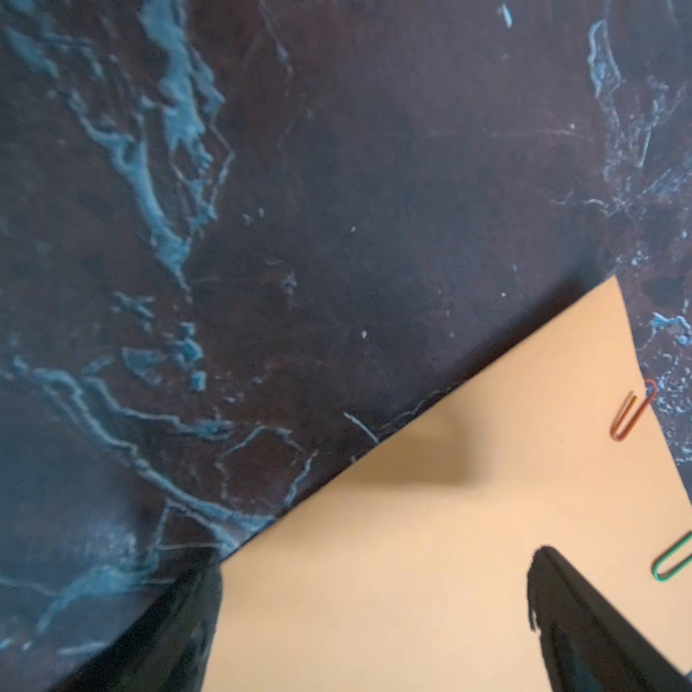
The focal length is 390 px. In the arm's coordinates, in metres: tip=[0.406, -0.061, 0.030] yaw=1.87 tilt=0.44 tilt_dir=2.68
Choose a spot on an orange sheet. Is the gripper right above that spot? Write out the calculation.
Orange sheet: pixel (376, 597)
Where the gripper would land: (364, 533)
Error right in the image ≈ 0.003 m
Error up in the image ≈ -0.020 m
Image right, in the arm's axes = (cos(yaw), sin(yaw)) = (cos(1.87), sin(1.87)) = (-0.295, 0.956)
Image up, in the arm's axes = (-sin(yaw), cos(yaw)) = (-0.956, -0.295)
Move = error right · image right + error up · image up = 0.003 · (-0.295, 0.956) + (-0.020) · (-0.956, -0.295) = (0.018, 0.009) m
Target = tip + move = (0.406, -0.061) + (0.018, 0.009) = (0.424, -0.052) m
Distance to move = √(0.018² + 0.009²) = 0.02012 m
Lined up (within 0.02 m)? 0.02012 ≥ 0.02, so no
